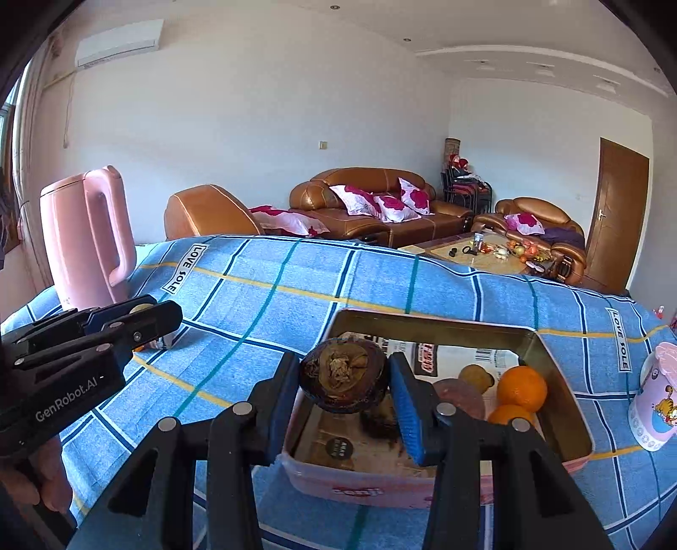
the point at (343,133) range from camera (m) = 2.5
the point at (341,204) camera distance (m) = 2.3
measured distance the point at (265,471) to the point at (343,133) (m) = 3.0
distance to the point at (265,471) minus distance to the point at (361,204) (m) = -2.0
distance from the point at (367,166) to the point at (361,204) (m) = 1.1
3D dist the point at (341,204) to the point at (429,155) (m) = 2.3
